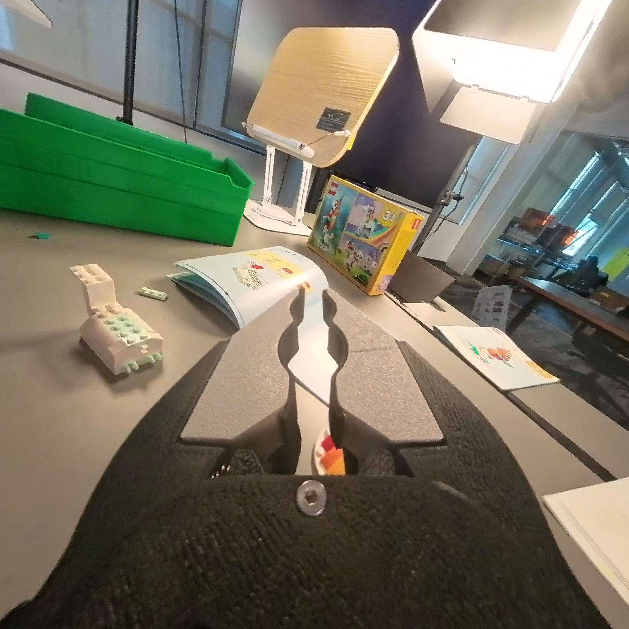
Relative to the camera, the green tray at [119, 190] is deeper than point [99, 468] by 7.2 inches.
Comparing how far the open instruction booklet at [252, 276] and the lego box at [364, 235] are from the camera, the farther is the lego box.
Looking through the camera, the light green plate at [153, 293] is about 10.0 inches away.
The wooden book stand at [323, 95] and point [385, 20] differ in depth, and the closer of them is the wooden book stand at [323, 95].
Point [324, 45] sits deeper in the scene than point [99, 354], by 13.6 inches.
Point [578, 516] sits 8.1 inches from the camera.
